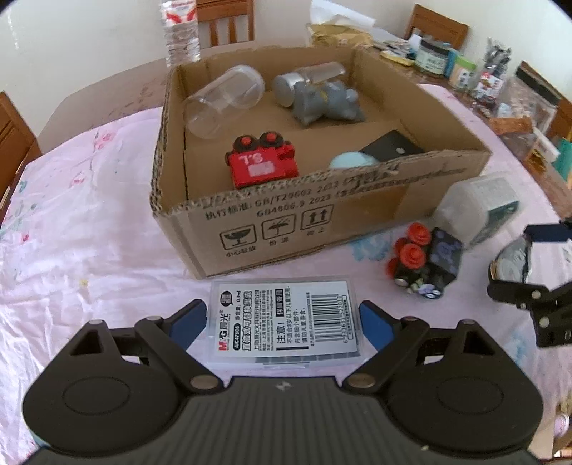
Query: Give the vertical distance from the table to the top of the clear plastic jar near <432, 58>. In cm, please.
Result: ~8.8 centimetres
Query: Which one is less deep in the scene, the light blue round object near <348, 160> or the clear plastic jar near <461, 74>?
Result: the light blue round object
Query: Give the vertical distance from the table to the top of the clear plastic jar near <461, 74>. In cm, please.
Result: ~8.2 centimetres
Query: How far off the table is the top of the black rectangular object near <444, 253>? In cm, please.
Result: ~2.7 centimetres
